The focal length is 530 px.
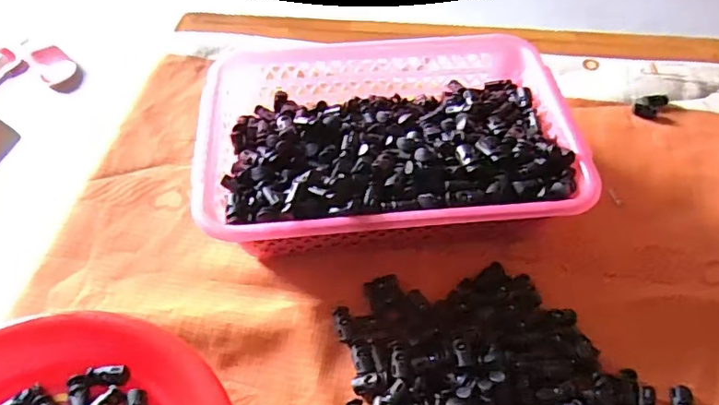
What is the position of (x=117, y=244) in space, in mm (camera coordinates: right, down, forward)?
(-210, 36, 462)

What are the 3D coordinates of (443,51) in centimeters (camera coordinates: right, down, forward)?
(8.3, -15.0, 52.5)

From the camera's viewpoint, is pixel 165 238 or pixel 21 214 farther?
pixel 21 214

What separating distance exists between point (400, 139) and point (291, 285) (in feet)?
0.485

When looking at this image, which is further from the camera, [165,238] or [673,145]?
[673,145]

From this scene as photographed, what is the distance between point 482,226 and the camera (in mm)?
451

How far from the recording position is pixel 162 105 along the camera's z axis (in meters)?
0.570

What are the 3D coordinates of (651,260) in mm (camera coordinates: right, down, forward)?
(244, 49, 443)

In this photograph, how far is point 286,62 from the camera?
1.699 feet

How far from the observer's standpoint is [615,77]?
1.919 feet

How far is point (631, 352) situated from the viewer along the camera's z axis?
395 millimetres

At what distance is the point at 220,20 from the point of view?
0.663 m

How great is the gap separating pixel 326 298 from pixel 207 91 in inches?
8.18

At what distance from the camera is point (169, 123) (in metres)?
0.550

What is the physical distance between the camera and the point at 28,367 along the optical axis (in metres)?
0.362

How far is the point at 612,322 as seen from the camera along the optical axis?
0.411 m

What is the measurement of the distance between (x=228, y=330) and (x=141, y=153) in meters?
0.220

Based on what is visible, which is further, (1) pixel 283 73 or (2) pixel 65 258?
(1) pixel 283 73

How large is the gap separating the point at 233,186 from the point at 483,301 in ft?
0.702

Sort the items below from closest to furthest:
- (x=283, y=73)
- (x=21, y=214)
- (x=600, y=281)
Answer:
(x=600, y=281), (x=283, y=73), (x=21, y=214)

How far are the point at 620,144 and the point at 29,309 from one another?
21.49 inches

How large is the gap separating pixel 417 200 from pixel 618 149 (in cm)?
25.0

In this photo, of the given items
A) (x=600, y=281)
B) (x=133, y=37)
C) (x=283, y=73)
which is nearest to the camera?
(x=600, y=281)
